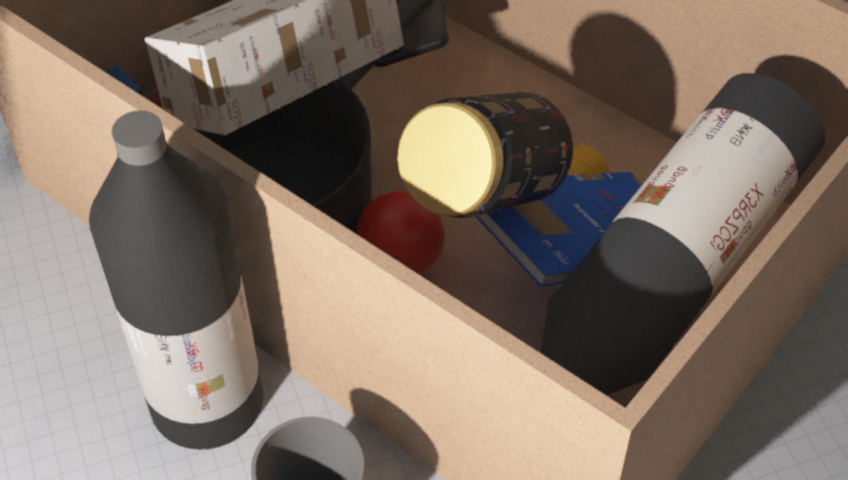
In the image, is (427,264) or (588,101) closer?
(427,264)

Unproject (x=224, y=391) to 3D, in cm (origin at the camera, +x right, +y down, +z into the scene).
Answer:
(-14.3, 10.9, 97.2)

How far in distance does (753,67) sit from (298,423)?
467 millimetres

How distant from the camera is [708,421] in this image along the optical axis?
98.9 centimetres

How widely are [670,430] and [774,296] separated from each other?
13.4 centimetres

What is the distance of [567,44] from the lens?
1216 millimetres

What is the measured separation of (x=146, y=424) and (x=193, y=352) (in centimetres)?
14.5

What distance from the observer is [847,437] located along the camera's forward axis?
1027 mm

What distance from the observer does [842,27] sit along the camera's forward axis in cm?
100.2

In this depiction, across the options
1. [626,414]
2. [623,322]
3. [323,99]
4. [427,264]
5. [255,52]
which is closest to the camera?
[626,414]

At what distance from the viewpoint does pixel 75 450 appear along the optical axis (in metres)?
1.024

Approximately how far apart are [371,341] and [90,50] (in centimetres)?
40.1

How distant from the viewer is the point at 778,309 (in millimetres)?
987

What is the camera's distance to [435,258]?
108.6 cm

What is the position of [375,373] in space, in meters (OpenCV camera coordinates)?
(-0.034, 0.095, 0.964)

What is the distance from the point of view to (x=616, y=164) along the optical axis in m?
1.190

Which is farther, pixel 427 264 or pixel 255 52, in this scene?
pixel 427 264
